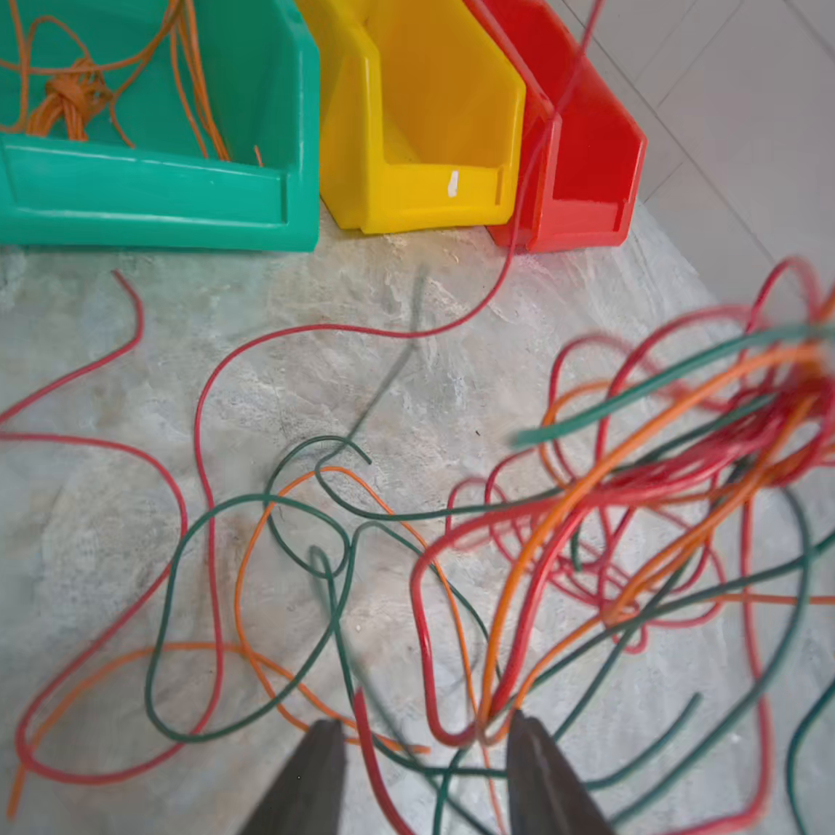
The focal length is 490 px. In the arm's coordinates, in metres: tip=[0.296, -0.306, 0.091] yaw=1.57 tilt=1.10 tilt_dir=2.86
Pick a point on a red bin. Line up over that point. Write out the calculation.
Red bin: at (581, 134)
Spot straight below the gripper: (308, 755)
Gap right in the image ≈ 0.142 m
Gap up in the image ≈ 0.382 m
Image right, in the arm's axes = (cos(yaw), sin(yaw)) = (cos(1.57), sin(1.57)) = (0.001, 1.000)
Image up, in the arm's axes = (-sin(yaw), cos(yaw)) = (-1.000, 0.001)
Move = gap right × image right + gap up × image up = 0.142 × (0.001, 1.000) + 0.382 × (-1.000, 0.001) = (-0.382, 0.142) m
Target = tip + move = (0.296, -0.306) + (-0.382, 0.142) = (-0.086, -0.164) m
Length of the move = √((-0.382)² + 0.142²) = 0.408 m
Already lined up (within 0.02 m)? 0.408 ≥ 0.02, so no
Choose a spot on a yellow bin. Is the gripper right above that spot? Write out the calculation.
Yellow bin: at (421, 83)
Spot straight below the gripper: (308, 755)
Gap right in the image ≈ 0.014 m
Gap up in the image ≈ 0.348 m
Image right, in the arm's axes = (cos(yaw), sin(yaw)) = (cos(1.57), sin(1.57)) = (0.001, 1.000)
Image up, in the arm's axes = (-sin(yaw), cos(yaw)) = (-1.000, 0.001)
Move = gap right × image right + gap up × image up = 0.014 × (0.001, 1.000) + 0.348 × (-1.000, 0.001) = (-0.348, 0.014) m
Target = tip + move = (0.296, -0.306) + (-0.348, 0.014) = (-0.052, -0.292) m
Length of the move = √((-0.348)² + 0.014²) = 0.348 m
Lined up (within 0.02 m)? 0.348 ≥ 0.02, so no
